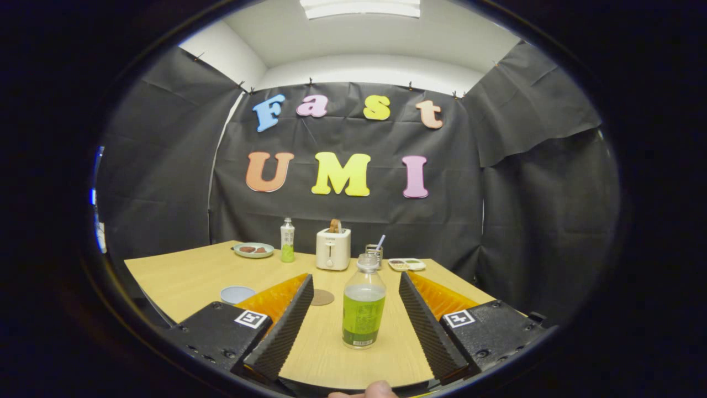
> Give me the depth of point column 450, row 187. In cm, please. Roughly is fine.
In camera coordinates, point column 450, row 187 has a depth of 92 cm.
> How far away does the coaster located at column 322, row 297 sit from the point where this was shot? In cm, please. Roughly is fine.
The distance between the lens and the coaster located at column 322, row 297 is 41 cm.
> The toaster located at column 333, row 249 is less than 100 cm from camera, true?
Yep.
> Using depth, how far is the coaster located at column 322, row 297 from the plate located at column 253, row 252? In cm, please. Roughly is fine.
The coaster located at column 322, row 297 and the plate located at column 253, row 252 are 46 cm apart.
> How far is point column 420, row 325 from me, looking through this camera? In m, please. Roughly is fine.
In this image, the depth of point column 420, row 325 is roughly 0.08 m.
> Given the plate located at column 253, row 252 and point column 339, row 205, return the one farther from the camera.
Looking at the plate located at column 253, row 252 and point column 339, row 205, the one further back is point column 339, row 205.
